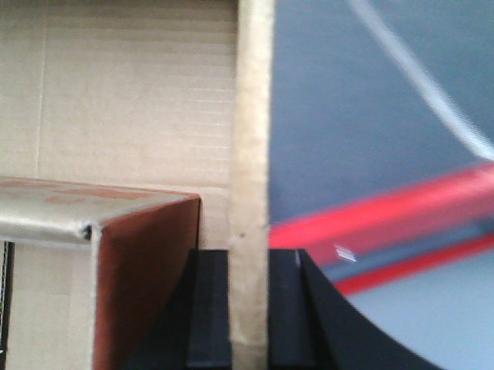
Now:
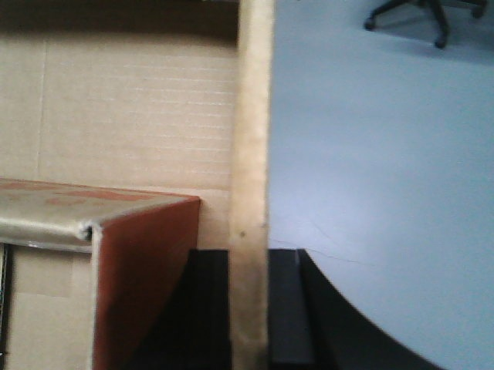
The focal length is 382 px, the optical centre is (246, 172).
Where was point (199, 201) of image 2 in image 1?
[199, 199]
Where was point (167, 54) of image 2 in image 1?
[165, 49]
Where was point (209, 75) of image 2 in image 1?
[207, 71]
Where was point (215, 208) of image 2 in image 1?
[215, 206]
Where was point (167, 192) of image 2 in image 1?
[164, 190]
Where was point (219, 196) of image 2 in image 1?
[218, 194]
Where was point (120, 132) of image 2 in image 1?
[116, 129]
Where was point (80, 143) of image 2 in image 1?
[76, 140]
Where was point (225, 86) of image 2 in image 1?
[224, 82]
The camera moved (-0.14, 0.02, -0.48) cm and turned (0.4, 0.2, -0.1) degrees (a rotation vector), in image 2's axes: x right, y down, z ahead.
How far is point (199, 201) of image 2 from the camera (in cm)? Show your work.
Match in image 1: (199, 199)
Lens distortion: small
Corrected for the turn = (199, 199) rotated by (-0.4, -0.2, 0.1) degrees = (198, 202)
Shift in x = 198 - 199 = -1 px, too small to triangulate
Depth by eye ~ 25.1 cm
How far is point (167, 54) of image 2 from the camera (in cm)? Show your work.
Match in image 1: (165, 49)
Lens distortion: small
Corrected for the turn = (165, 49) rotated by (-0.4, -0.2, 0.1) degrees = (164, 52)
Shift in x = 164 - 167 = -3 px, too small to triangulate
Depth by eye ~ 26.4 cm
